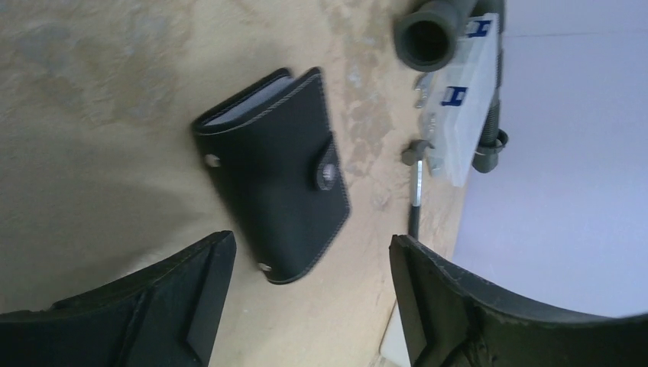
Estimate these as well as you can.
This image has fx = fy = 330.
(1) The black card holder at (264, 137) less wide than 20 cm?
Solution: Yes.
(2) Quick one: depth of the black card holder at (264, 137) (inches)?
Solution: 5.8 in.
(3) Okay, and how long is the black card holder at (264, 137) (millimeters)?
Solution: 104 mm.
